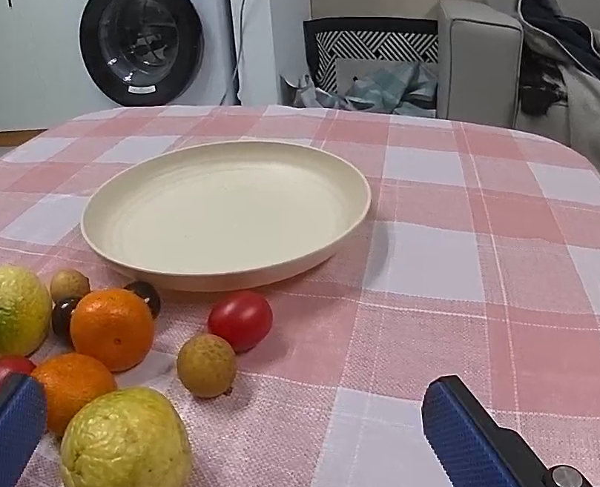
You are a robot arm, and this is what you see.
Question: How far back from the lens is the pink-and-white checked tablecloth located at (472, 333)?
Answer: 8.8 in

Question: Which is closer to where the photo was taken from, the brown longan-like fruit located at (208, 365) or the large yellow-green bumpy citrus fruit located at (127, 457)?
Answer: the large yellow-green bumpy citrus fruit

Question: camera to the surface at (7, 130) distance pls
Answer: 70.5 in

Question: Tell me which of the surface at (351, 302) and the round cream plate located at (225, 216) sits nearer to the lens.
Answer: the surface at (351, 302)

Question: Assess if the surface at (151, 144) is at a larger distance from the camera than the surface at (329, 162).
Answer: yes

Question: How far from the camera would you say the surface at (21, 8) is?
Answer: 55.8 in

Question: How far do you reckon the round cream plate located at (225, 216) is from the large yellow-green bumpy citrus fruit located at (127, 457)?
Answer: 8.6 in

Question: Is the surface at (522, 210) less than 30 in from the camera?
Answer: yes

